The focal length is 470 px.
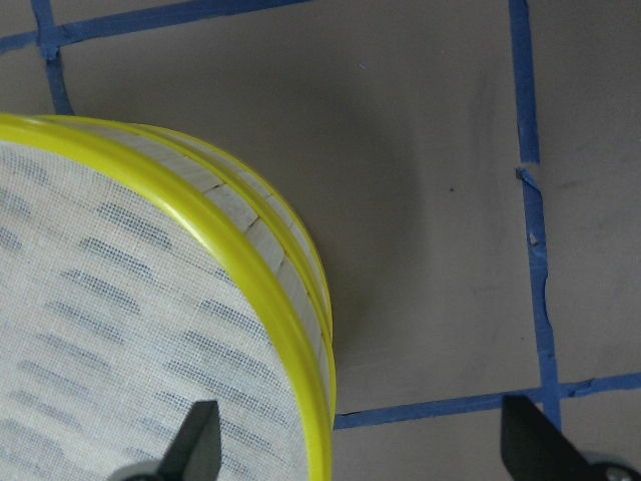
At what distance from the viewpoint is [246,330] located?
0.173 metres

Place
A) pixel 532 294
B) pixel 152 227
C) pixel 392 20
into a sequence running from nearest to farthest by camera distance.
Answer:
pixel 152 227
pixel 392 20
pixel 532 294

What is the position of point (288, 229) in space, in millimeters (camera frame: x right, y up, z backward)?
(-14, 4, -198)

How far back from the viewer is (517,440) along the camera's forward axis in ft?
0.440

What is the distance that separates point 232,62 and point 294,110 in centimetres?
4.0

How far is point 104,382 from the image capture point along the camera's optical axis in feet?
0.595

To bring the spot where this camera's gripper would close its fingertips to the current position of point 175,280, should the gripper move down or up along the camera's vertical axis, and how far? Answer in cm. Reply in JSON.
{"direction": "up", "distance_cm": 4.3}

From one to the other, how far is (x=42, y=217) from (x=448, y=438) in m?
0.241

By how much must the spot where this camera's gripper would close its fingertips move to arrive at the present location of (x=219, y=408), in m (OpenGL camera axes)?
(-0.052, -0.007, -0.021)

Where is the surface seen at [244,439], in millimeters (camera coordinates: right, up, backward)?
(-31, -78, -183)

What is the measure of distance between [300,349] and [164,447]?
0.087m

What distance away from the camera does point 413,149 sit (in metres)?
0.246

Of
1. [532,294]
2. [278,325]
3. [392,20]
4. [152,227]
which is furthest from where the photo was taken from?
[532,294]

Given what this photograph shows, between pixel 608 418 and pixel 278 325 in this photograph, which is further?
pixel 608 418

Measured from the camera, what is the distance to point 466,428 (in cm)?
27.4

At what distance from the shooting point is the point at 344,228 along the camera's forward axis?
0.254 m

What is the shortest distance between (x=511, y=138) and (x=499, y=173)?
0.019 meters

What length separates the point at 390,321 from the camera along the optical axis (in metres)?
0.264

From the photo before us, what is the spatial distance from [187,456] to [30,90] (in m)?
0.223

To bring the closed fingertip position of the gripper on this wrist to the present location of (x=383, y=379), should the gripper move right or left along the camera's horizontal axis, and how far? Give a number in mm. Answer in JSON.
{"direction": "right", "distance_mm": 23}

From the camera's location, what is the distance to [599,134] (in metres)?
0.242

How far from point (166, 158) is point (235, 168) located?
71 mm

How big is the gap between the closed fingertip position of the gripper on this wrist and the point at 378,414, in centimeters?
12.4

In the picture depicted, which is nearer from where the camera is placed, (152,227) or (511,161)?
(152,227)

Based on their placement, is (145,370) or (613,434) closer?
(145,370)

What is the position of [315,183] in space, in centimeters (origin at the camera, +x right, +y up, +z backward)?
(-0.4, 3.0, -25.0)

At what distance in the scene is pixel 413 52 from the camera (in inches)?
9.33
